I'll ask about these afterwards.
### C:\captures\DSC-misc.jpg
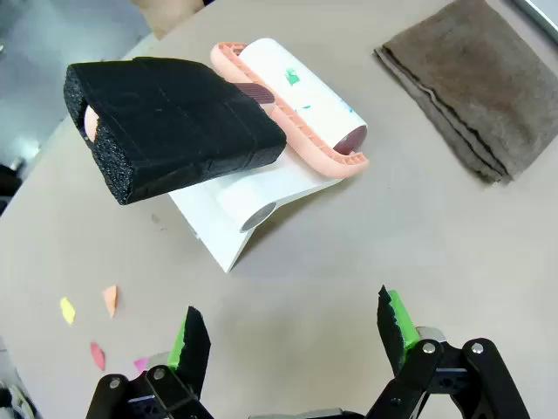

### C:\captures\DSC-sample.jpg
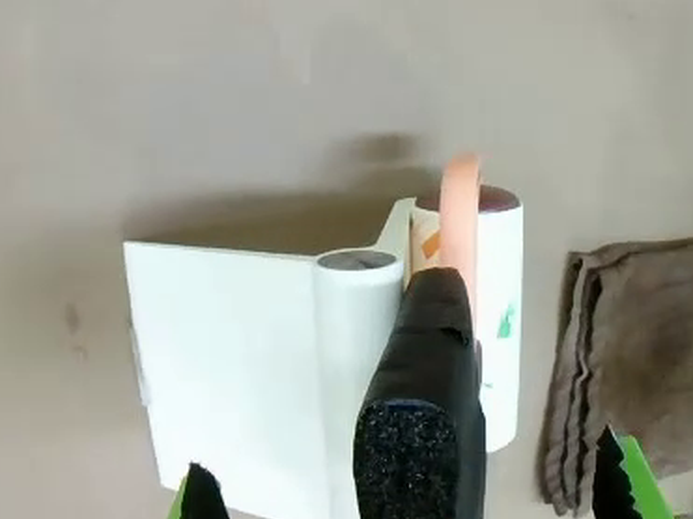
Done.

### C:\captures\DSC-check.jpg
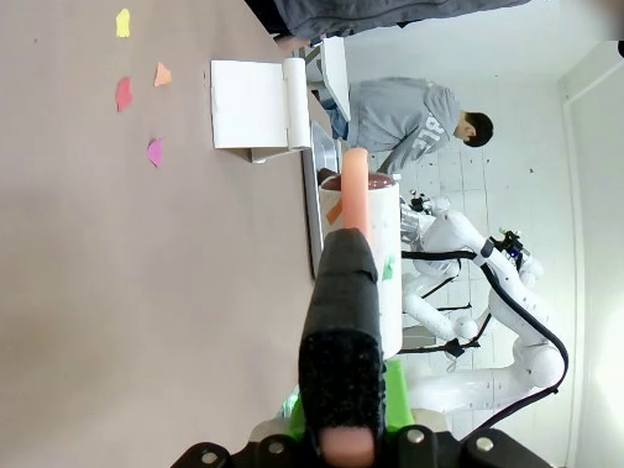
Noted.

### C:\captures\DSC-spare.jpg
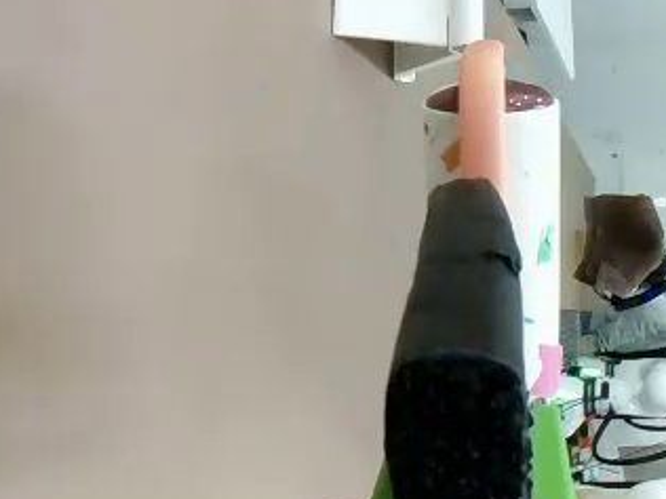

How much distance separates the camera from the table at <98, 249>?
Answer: 313mm.
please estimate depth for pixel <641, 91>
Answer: 3992mm.
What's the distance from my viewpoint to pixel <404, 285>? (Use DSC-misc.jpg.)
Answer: 229mm.
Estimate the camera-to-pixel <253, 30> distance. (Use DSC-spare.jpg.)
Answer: 427mm.
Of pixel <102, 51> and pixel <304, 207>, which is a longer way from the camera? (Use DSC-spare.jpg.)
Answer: Pixel <304, 207>.
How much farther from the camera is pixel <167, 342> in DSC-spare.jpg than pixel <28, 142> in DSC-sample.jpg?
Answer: 135mm.
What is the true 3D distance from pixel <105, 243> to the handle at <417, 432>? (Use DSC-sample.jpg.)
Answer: 160mm.
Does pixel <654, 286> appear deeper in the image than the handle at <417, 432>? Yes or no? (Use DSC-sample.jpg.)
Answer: Yes.
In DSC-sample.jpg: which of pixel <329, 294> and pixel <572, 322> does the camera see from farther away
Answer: Pixel <572, 322>.
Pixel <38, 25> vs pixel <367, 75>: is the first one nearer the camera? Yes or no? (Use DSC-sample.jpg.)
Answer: Yes.
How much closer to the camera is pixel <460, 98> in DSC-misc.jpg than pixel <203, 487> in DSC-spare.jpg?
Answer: 145mm.
